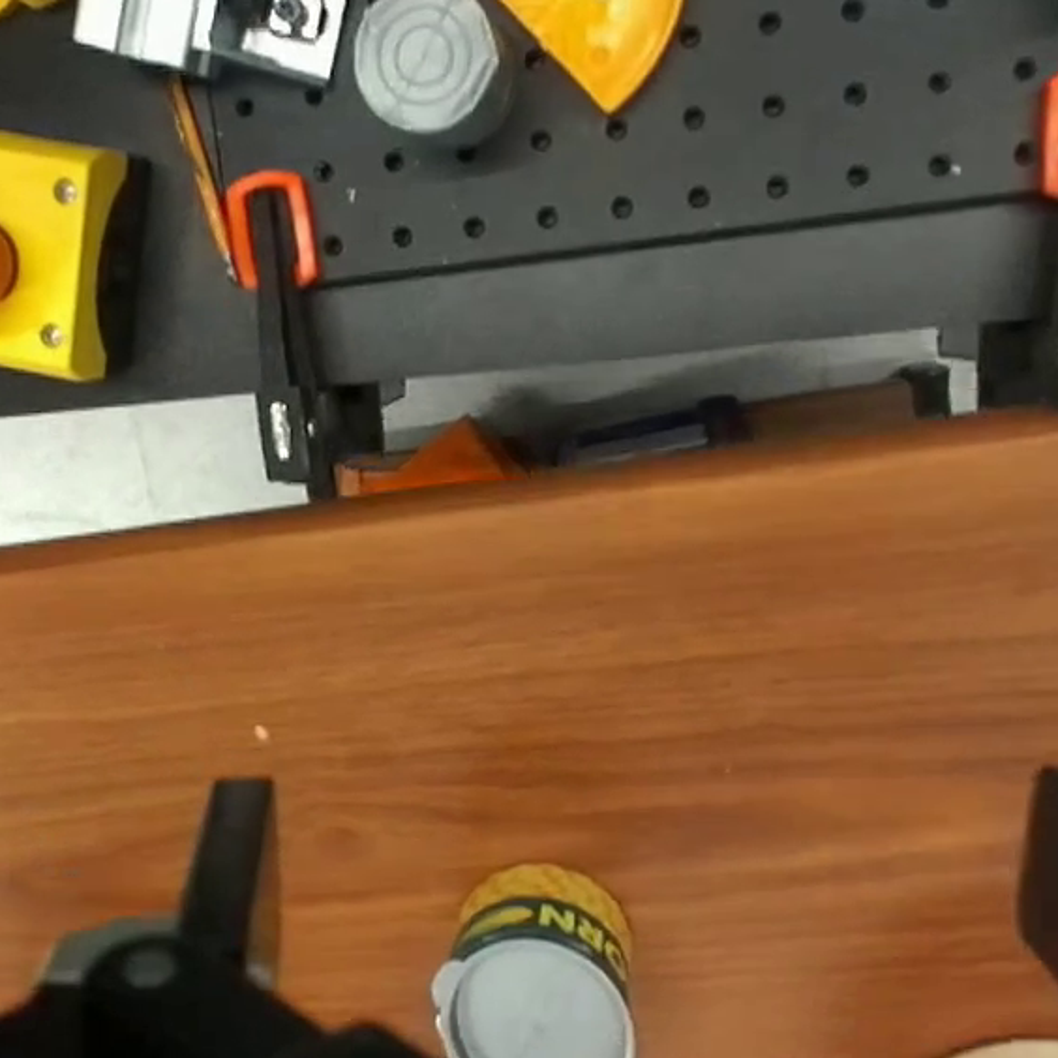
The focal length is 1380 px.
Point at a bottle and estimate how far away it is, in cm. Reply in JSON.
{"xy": [544, 910], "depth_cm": 46.6}
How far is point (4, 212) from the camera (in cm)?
47.6
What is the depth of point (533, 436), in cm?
122.0
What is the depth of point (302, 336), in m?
0.498
